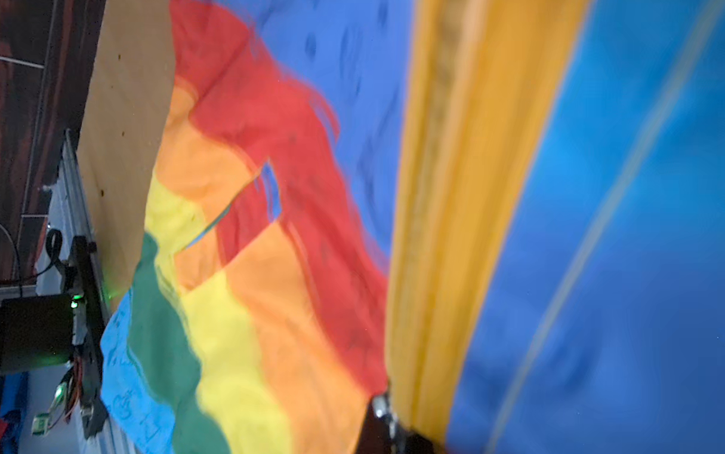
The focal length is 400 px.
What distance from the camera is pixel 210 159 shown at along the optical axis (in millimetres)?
206

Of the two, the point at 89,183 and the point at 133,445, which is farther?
the point at 89,183

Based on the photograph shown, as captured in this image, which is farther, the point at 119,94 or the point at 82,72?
the point at 82,72

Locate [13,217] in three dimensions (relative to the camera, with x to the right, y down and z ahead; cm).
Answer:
(-54.3, -1.8, 64.5)

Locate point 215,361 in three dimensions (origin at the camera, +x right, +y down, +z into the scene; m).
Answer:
(-0.069, 0.058, 0.199)

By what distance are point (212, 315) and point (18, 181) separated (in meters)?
0.617

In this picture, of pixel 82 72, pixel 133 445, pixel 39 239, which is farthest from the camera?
pixel 39 239

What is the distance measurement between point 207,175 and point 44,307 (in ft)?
0.995

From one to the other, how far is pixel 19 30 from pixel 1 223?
0.292 meters

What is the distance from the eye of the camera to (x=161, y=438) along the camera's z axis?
0.257 metres

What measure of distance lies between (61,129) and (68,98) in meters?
0.048

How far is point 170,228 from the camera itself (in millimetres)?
236

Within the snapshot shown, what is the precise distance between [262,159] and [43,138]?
1.980 feet

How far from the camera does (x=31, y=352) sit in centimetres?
38.3

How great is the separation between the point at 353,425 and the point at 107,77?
0.463m

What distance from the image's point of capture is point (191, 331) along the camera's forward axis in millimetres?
218

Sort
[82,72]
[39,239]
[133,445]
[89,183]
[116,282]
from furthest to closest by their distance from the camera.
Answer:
[39,239]
[82,72]
[89,183]
[116,282]
[133,445]

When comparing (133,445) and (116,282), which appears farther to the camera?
(116,282)

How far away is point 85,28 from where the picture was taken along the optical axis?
1.740ft

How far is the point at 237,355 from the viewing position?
0.185 meters

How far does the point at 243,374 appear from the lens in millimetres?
182

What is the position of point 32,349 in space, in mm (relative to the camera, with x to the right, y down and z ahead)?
(-296, 100, 382)

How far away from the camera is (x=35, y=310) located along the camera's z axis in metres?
0.390
